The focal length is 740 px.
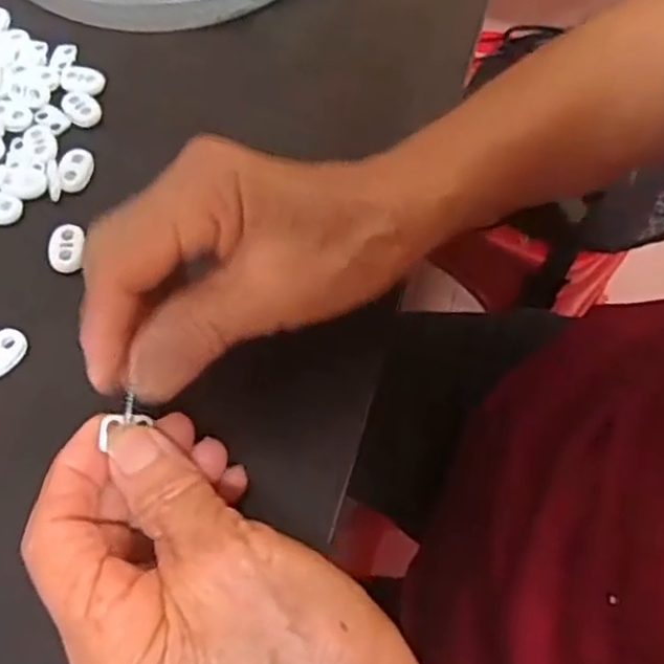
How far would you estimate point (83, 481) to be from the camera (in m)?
0.221

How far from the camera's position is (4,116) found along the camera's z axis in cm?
33.2

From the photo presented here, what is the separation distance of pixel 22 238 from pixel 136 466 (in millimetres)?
140

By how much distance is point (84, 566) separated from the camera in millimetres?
199

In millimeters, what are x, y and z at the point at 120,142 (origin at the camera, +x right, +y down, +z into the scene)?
(-102, -91, 338)

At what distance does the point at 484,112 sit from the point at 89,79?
0.192 metres

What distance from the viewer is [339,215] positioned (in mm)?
227

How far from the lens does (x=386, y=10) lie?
1.312ft

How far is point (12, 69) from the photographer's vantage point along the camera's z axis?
0.346 metres

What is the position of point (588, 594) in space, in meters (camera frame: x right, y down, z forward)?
(0.095, 0.098, 0.307)

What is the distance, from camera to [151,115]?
0.346 metres

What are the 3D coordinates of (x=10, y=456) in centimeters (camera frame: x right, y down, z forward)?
(-12.1, 4.5, 27.1)

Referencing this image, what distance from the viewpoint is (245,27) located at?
38.2 centimetres

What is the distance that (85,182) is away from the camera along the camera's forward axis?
324 millimetres

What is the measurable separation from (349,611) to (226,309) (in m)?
0.091
